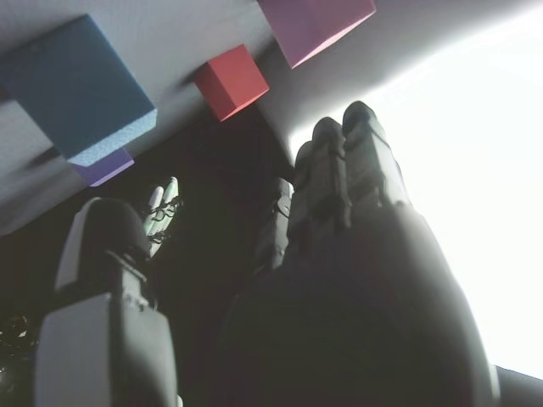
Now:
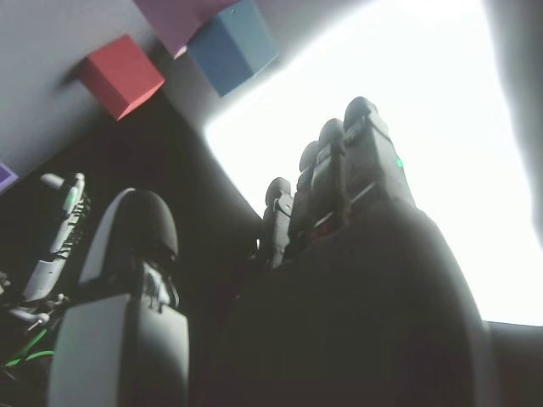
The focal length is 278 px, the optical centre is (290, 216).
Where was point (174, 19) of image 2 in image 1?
[300, 29]
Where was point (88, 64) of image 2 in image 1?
[207, 68]
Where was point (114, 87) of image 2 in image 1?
[226, 92]
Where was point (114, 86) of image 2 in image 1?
[226, 90]
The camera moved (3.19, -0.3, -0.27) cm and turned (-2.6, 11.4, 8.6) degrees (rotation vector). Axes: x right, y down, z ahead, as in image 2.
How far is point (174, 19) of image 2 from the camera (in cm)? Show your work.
In image 1: (300, 29)
Lens distortion: small
With the camera's turn undone = (300, 29) rotated by (2.6, -11.4, -8.6) degrees = (213, 10)
Shift in x = 213 - 174 = 39 px
Pixels from centre = 213 - 290 = -77 px
Depth = (focal length * move right - pixels from centre * move ahead) / shift = (278 * 3.19 - (-77) * (-0.27)) / 39 = (886.82 - 20.79) / 39 = 866.03 / 39 = 22.2 cm
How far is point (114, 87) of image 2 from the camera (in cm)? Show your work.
In image 1: (226, 92)
Lens distortion: small
With the camera's turn undone = (226, 92) rotated by (2.6, -11.4, -8.6) degrees = (141, 83)
Shift in x = 141 - 114 = 27 px
Pixels from centre = 141 - 290 = -149 px
Depth = (focal length * move right - pixels from centre * move ahead) / shift = (278 * 3.19 - (-149) * (-0.27)) / 27 = (886.82 - 40.23) / 27 = 846.59 / 27 = 31.4 cm
